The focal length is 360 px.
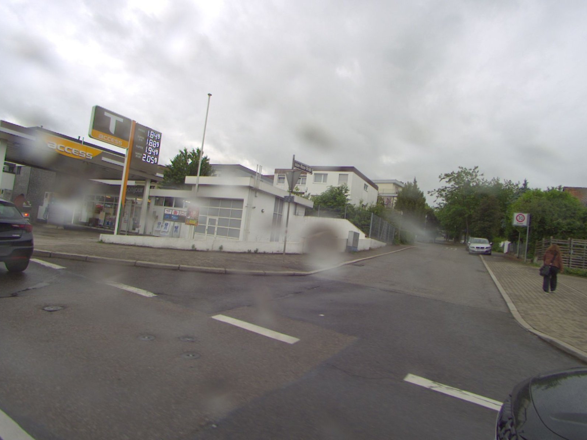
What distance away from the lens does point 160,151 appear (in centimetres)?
1644

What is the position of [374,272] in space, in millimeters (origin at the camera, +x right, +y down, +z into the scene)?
(2979, 1849, 13238)

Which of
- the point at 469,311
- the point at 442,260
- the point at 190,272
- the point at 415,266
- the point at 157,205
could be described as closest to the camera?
the point at 469,311

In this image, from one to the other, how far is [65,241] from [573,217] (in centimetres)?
3058

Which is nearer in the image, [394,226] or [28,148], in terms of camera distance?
[28,148]

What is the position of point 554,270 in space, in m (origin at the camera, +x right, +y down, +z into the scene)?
(8.52, 1.59, 11.88)

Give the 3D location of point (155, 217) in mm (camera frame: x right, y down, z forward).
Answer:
(-10484, -151, 27481)

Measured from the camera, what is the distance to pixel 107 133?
1439cm

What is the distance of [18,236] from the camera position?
20.3 feet

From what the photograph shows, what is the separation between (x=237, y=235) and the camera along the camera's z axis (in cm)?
2336

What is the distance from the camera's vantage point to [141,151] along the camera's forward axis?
51.2 ft

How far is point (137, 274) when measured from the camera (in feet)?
26.9

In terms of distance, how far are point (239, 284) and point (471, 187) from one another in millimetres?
56781

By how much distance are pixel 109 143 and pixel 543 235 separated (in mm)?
27685

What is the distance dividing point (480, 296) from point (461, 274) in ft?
18.8

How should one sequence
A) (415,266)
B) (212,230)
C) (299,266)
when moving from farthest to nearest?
1. (212,230)
2. (415,266)
3. (299,266)

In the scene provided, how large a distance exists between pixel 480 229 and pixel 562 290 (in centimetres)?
3787

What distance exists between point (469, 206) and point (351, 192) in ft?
96.8

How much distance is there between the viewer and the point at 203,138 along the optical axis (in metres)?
15.3

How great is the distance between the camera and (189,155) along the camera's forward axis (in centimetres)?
4335

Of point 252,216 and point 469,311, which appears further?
point 252,216

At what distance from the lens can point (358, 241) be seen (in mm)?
20862

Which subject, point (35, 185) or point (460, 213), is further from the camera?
point (460, 213)
